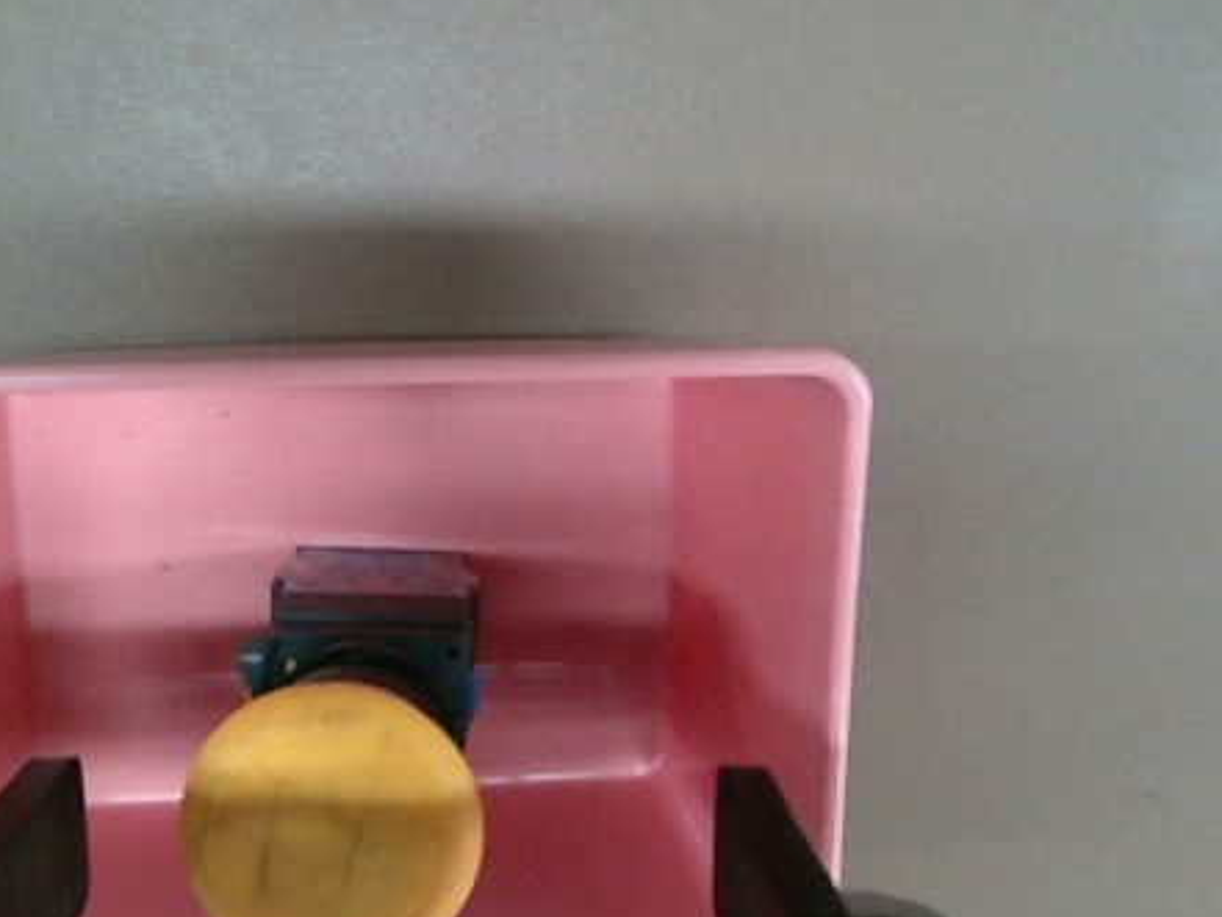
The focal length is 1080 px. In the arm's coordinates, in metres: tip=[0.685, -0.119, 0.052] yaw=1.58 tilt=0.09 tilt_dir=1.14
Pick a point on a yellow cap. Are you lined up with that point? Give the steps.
Yellow cap: at (336, 829)
Where the gripper would land: (410, 793)
Gap right in the picture ≈ -0.010 m
Gap up in the picture ≈ 0.012 m (as if seen from straight overhead; perspective puts the point's pixel below the landing spot)
Picture right, in the arm's axes = (cos(yaw), sin(yaw)) = (cos(1.58), sin(1.58)) = (-0.009, 1.000)
Picture up, in the arm's axes = (-sin(yaw), cos(yaw)) = (-1.000, -0.009)
Move = gap right × picture right + gap up × picture up = -0.010 × (-0.009, 1.000) + 0.012 × (-1.000, -0.009) = (-0.012, -0.010) m
Goal = tip + move = (0.685, -0.119) + (-0.012, -0.010) = (0.673, -0.129) m
Length of the move = √((-0.012)² + (-0.010)²) = 0.016 m
Lined up (within 0.02 m)? 0.016 < 0.02, so yes
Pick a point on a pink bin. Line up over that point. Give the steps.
Pink bin: at (15, 563)
Where the gripper would land: (410, 793)
Gap right in the picture ≈ -0.072 m
Gap up in the picture ≈ 0.025 m
Picture right, in the arm's axes = (cos(yaw), sin(yaw)) = (cos(1.58), sin(1.58)) = (-0.009, 1.000)
Picture up, in the arm's axes = (-sin(yaw), cos(yaw)) = (-1.000, -0.009)
Move = gap right × picture right + gap up × picture up = -0.072 × (-0.009, 1.000) + 0.025 × (-1.000, -0.009) = (-0.024, -0.072) m
Goal = tip + move = (0.685, -0.119) + (-0.024, -0.072) = (0.661, -0.191) m
Length of the move = √((-0.024)² + (-0.072)²) = 0.076 m
Lined up already (within 0.02 m)? 0.076 ≥ 0.02, so no
